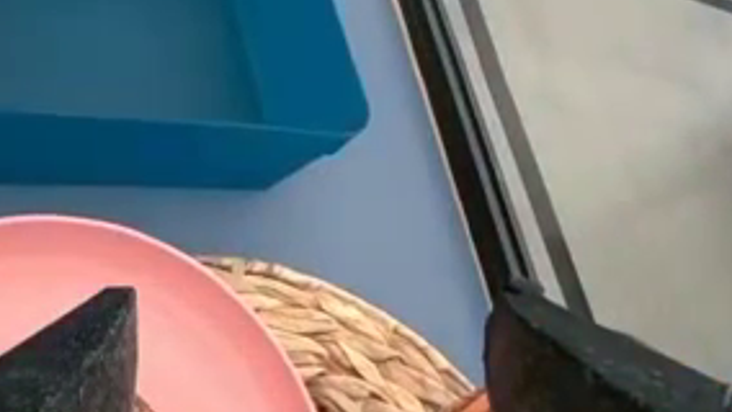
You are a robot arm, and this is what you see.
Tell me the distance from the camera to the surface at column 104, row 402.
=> 3.3 inches
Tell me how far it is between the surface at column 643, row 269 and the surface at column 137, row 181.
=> 71.9 inches
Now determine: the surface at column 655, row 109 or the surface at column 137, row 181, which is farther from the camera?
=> the surface at column 655, row 109
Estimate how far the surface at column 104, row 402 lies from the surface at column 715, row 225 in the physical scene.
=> 94.0 inches
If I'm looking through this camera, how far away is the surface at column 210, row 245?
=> 14.9 inches
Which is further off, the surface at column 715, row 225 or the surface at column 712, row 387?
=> the surface at column 715, row 225
